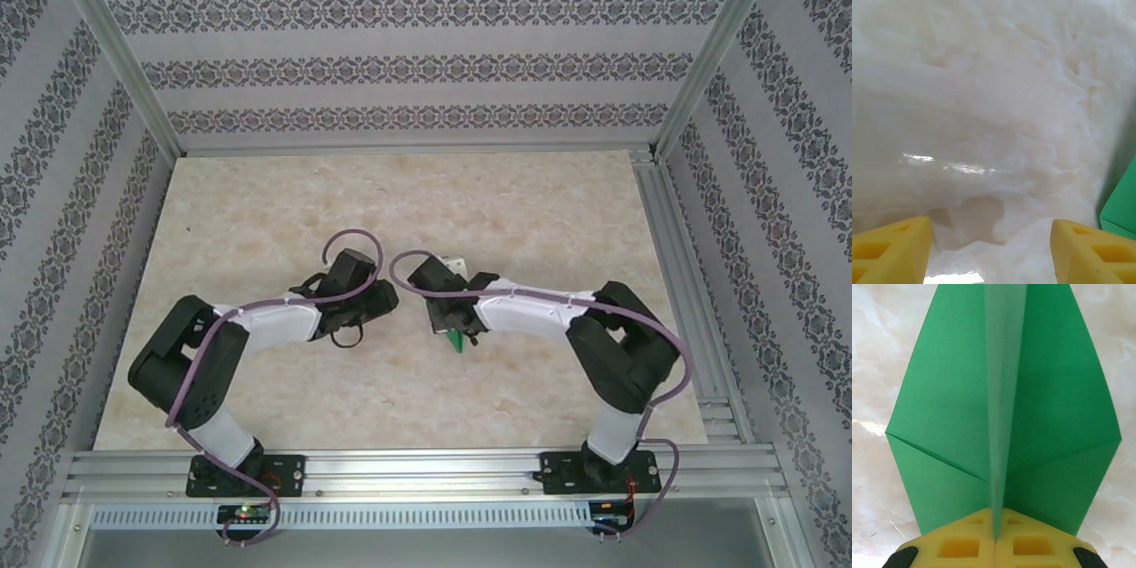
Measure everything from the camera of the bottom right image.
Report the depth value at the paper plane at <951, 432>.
Estimated at 10.1 cm.
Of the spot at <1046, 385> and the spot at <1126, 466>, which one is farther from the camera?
It would be the spot at <1126, 466>.
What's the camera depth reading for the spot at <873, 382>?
It's about 11.7 cm away.
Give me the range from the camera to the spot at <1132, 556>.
Depth: 12.7 cm.
